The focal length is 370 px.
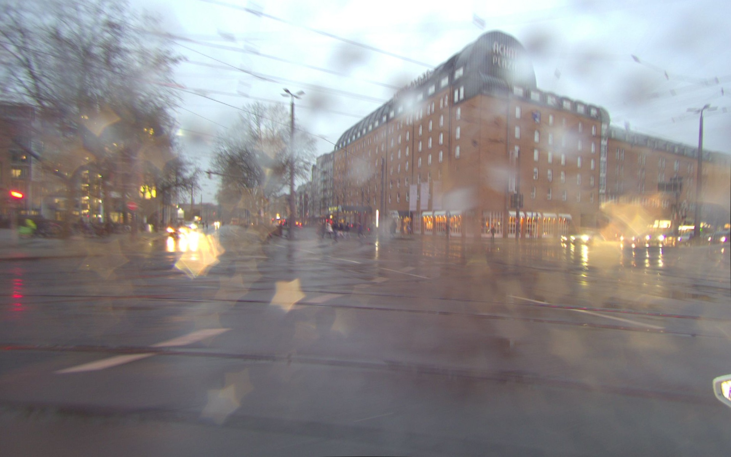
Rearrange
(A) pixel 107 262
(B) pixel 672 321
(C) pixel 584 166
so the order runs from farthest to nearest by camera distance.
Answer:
(C) pixel 584 166 → (A) pixel 107 262 → (B) pixel 672 321

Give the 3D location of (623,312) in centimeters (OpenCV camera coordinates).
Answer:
(469, 143, 688)

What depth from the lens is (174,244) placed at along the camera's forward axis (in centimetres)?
3659

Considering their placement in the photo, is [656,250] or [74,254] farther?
[656,250]

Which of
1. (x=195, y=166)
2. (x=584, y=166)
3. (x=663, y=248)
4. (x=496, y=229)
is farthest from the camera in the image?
(x=195, y=166)

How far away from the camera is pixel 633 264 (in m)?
35.7

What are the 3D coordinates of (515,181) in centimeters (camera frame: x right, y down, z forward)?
(1963, -644, 4994)

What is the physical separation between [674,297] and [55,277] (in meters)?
15.2

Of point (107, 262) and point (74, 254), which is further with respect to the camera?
point (107, 262)

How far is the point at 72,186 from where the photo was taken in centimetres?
2979

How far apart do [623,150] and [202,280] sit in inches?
3202

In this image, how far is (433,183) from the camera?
53697 mm

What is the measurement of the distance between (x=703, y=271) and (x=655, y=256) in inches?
991

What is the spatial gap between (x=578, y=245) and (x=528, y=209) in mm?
18208

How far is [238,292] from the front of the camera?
8110 millimetres

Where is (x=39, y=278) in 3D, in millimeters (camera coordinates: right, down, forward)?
(-8512, 1180, 9718)

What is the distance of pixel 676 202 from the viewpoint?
38115 millimetres

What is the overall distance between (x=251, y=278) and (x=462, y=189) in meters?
47.9

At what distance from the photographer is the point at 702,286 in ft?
33.4

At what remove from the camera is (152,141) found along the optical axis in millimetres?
30237

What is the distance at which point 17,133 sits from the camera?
2530cm

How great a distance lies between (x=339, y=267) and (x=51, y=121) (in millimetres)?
30590

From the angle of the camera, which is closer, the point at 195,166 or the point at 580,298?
the point at 580,298
